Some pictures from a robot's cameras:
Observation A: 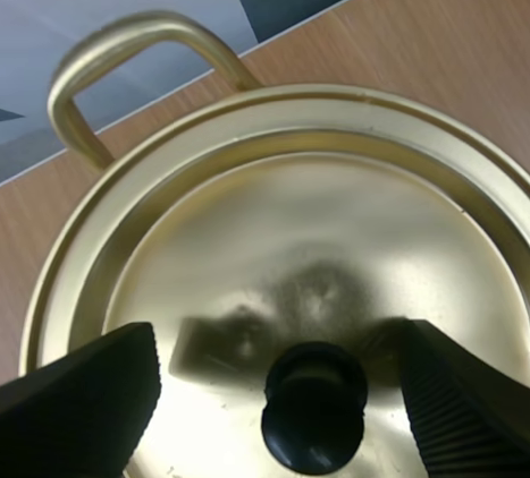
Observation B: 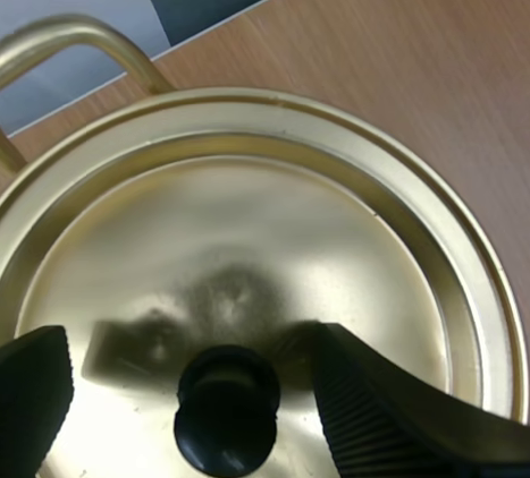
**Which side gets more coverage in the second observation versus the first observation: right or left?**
right

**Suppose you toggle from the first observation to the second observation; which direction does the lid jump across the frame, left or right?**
left

